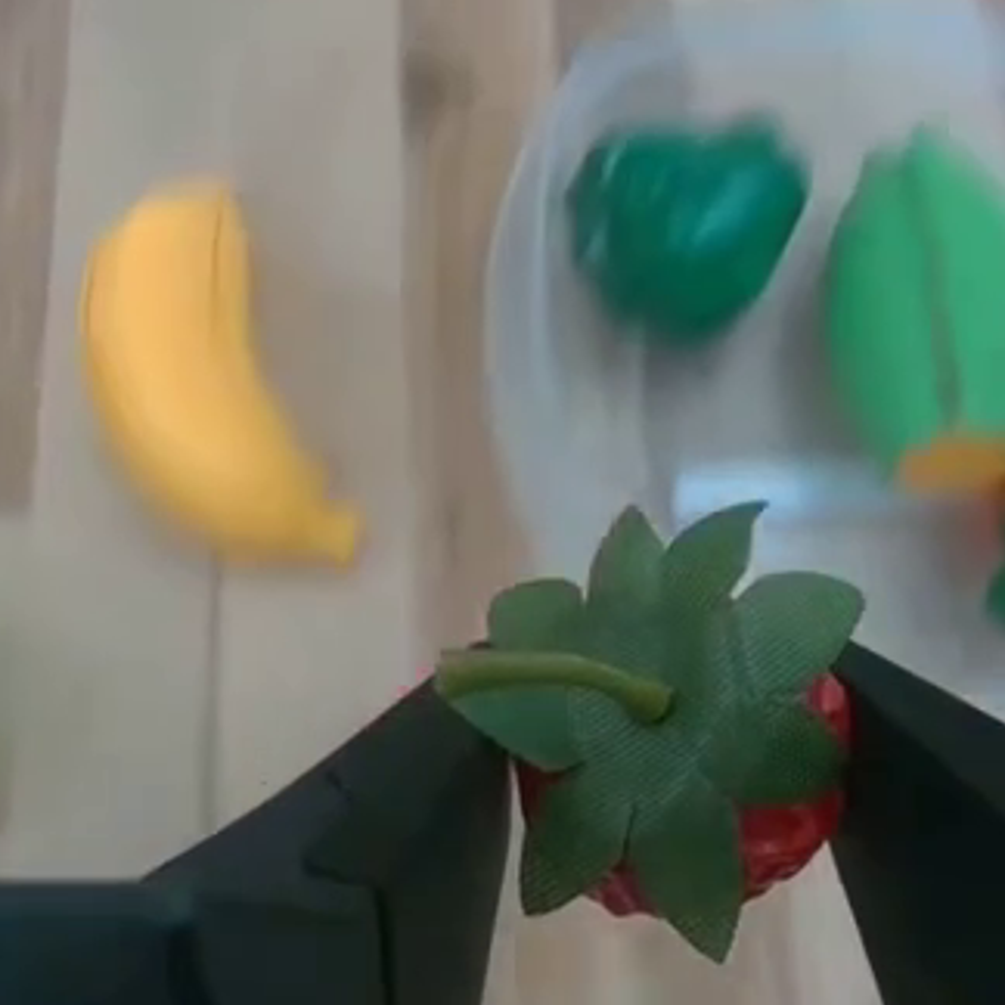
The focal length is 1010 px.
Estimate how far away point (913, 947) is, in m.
0.08
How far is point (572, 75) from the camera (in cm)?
28.2
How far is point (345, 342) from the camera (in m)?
0.25
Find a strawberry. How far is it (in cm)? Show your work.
Pixel: (665, 755)
Opposite edges: (622, 912), (661, 542)
Apparent size = sqrt((661 - 622)**2 + (912 - 542)**2) = 372 px
Physical size ~ 3.3 cm
Distance = focal length * physical size / apparent size = 1010 * 3.3 / 372 = 9.0 cm
